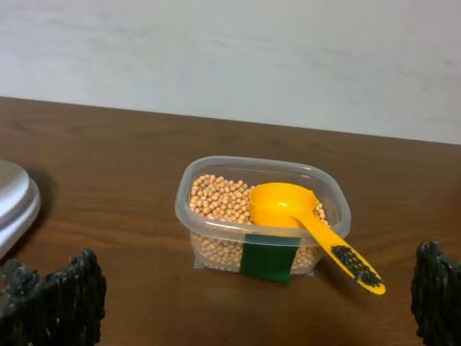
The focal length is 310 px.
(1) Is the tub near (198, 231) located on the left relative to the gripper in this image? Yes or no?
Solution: yes
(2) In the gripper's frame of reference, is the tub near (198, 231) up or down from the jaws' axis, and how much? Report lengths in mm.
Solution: down 77mm
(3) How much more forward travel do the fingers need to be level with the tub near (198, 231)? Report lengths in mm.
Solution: about 137mm
